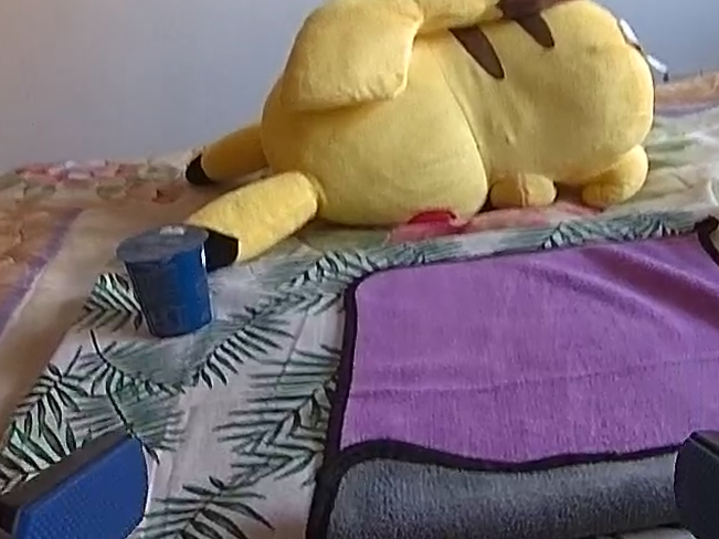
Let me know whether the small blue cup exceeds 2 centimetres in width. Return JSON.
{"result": true}
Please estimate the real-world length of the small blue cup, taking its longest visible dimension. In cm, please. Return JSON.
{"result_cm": 8.0}
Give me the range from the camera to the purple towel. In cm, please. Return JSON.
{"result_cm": 44.9}
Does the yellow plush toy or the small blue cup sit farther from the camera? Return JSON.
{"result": "yellow plush toy"}
